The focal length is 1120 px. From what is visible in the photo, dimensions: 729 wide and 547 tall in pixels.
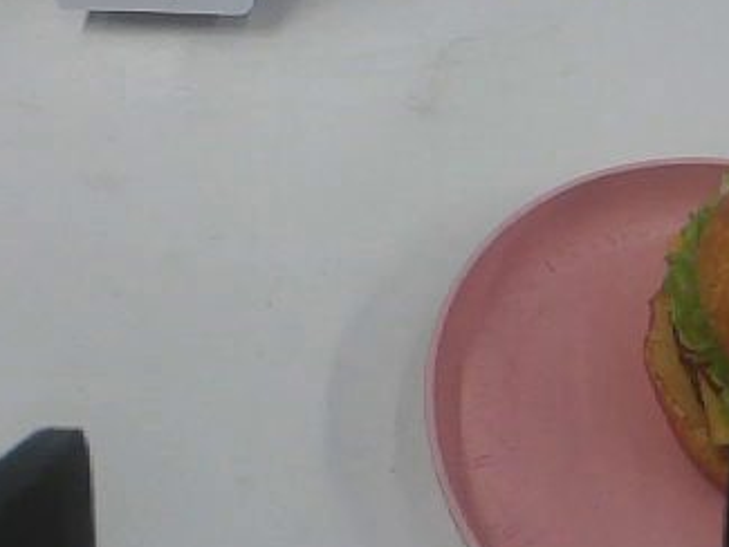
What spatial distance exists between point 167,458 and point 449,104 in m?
0.20

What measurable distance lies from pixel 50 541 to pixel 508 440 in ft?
0.98

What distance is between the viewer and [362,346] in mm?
425

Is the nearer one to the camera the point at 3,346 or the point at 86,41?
the point at 3,346

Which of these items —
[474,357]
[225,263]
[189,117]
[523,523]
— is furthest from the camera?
[189,117]

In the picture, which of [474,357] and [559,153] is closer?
[474,357]

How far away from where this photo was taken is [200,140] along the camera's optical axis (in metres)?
0.50

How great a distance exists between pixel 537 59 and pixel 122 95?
0.632 feet

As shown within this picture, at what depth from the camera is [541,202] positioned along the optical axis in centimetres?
42.8

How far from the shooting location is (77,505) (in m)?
0.11

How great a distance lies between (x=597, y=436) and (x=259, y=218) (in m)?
0.17

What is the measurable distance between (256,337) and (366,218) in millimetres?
71

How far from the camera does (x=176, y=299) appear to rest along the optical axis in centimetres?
44.4

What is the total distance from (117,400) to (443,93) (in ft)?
0.66

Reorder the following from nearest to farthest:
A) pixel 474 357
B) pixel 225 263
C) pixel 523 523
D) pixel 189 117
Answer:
pixel 523 523
pixel 474 357
pixel 225 263
pixel 189 117

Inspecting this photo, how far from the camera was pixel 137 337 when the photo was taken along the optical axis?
0.43 m

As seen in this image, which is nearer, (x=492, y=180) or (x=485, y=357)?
(x=485, y=357)

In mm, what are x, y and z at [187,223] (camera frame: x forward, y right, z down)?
(467, -73, -21)

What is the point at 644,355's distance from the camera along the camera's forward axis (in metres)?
0.41

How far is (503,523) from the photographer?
1.223 ft

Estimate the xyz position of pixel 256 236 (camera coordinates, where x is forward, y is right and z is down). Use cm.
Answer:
(46.1, -4.4, -1.5)

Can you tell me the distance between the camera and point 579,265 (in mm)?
433

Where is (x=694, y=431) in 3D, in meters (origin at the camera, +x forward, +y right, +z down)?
(0.365, 0.108, 0.051)
